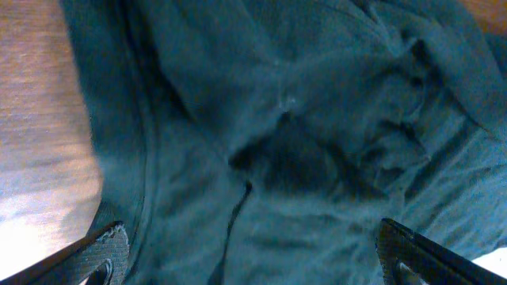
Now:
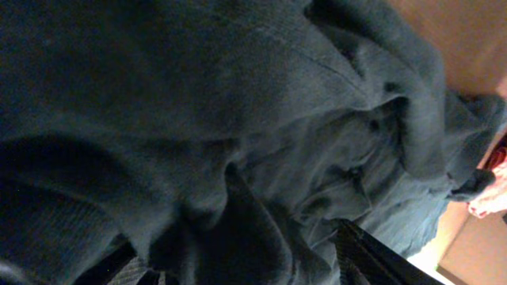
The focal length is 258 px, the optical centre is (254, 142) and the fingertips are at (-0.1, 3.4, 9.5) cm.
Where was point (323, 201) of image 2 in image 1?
[379, 151]
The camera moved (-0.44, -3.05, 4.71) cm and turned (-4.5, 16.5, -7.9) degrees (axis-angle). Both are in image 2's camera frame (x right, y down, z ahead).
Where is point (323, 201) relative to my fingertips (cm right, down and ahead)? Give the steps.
Same point in image 1: (379, 151)
Lens distortion: small
Without the rotation = (379, 151) rotated by (4.5, -16.5, 7.9) degrees = (296, 141)
Disparity in y = 141 - 201 = -60 px
Pixels from centre = 141 - 142 = -1 px
Depth = (focal length * move down - pixels from centre * move ahead) / disparity = (258 * (-3.05) - (-1) * 4.71) / (-60) = (-786.9 - (-4.71)) / (-60) = -782.19 / (-60) = 13.0 cm
Right of the camera = (x - centre x) * depth / focal length = (323 - 254) * 13.0 / 258 = 3.5 cm
Down from the camera = (y - centre y) * depth / focal length = (201 - 142) * 13.0 / 258 = 3.0 cm
From the fingertips = (right, down, depth) - fingertips = (3.5, 3.0, 13.0) - (-0.1, 3.4, 9.5) = (3.6, -0.4, 3.5) cm
Is that point where the fingertips would close? no
